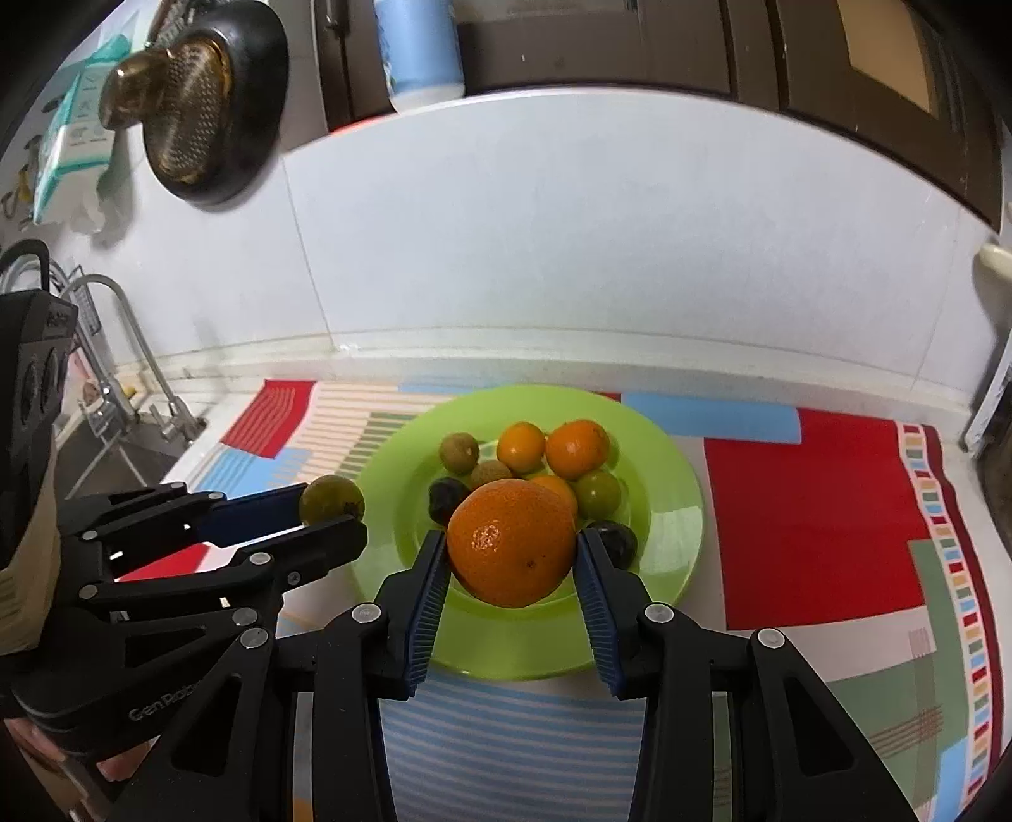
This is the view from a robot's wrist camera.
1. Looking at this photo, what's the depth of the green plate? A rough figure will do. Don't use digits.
seven inches
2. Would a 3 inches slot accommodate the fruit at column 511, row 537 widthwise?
yes
